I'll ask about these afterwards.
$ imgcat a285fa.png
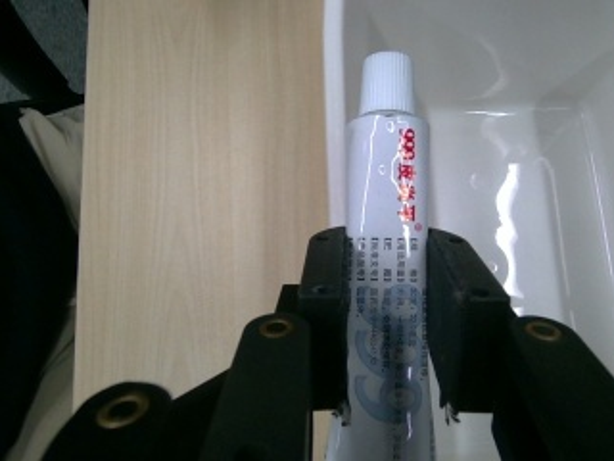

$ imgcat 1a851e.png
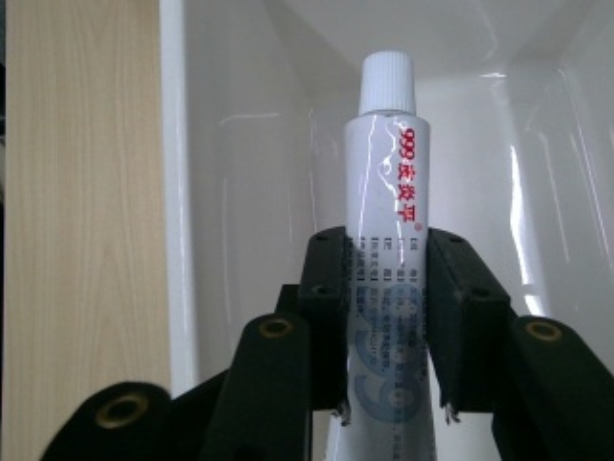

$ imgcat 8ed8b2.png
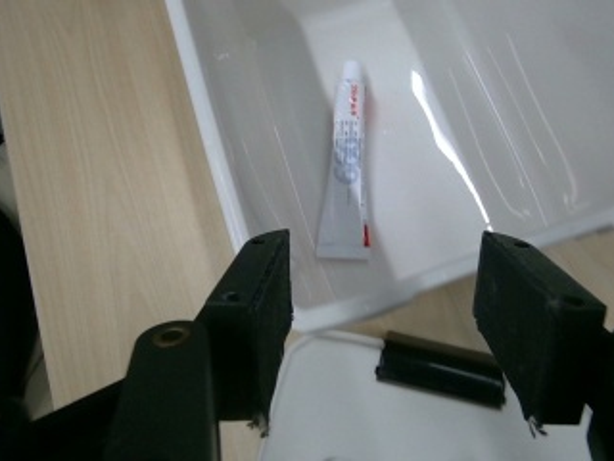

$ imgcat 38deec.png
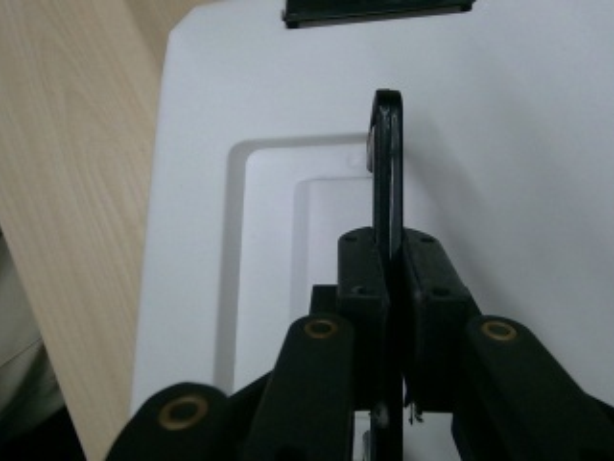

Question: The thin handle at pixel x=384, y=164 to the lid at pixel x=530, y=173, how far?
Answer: 5.0 inches

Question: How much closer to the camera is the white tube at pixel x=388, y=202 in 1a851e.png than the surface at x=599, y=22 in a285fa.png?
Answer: 4.1 inches

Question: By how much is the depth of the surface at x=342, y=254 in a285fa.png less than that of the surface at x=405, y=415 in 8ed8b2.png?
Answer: 5.3 inches

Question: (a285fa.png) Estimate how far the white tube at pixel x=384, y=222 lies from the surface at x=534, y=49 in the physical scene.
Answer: 7.3 inches

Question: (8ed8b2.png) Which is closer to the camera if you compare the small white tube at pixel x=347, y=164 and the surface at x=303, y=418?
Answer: the surface at x=303, y=418

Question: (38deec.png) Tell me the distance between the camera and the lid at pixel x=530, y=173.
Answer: 7.6 inches

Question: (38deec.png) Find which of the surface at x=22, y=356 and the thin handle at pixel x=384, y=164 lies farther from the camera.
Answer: the surface at x=22, y=356

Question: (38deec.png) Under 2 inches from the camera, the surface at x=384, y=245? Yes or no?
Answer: no

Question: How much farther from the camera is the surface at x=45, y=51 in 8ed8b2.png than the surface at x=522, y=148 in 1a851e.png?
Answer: 5.4 inches

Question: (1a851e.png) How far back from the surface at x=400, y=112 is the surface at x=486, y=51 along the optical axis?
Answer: 4.2 inches

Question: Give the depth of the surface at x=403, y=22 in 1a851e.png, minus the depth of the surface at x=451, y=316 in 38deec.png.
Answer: 4.3 inches

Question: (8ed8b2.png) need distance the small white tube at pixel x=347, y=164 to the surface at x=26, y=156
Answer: 9.7 inches

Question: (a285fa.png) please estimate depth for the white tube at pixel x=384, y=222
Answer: 3.8 inches

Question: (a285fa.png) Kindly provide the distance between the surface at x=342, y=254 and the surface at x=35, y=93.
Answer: 24.5 inches

